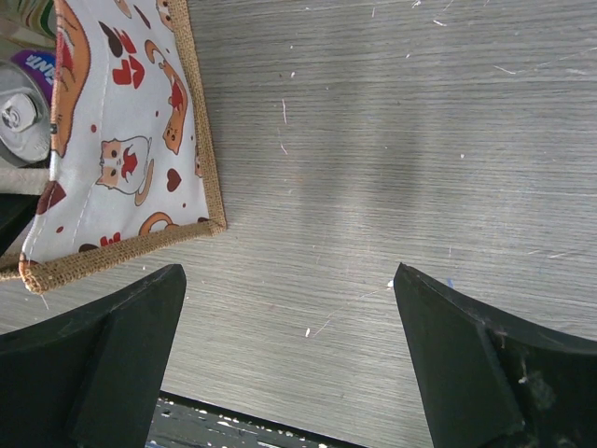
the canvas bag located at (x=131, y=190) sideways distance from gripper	Left 8.7cm
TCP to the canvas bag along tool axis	6.4cm
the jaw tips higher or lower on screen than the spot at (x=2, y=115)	Lower
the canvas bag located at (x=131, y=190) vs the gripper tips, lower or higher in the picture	Higher
